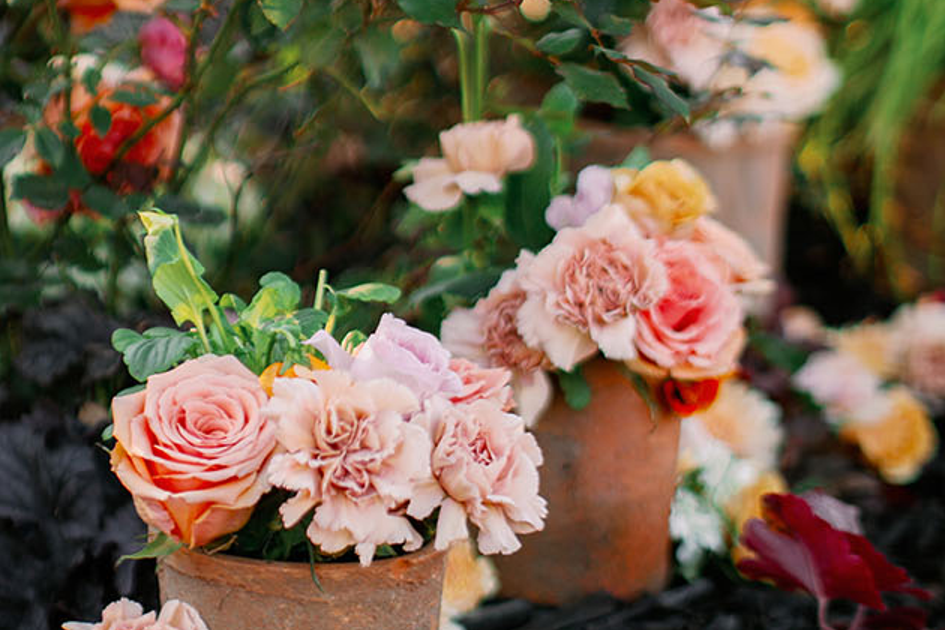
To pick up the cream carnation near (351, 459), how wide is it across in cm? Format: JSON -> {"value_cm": 7.3}
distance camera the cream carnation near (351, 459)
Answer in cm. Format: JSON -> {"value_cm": 79.8}
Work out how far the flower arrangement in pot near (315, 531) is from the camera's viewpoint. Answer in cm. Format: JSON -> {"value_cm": 80.2}
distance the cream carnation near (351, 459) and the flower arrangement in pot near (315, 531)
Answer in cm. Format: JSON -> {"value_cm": 3.0}
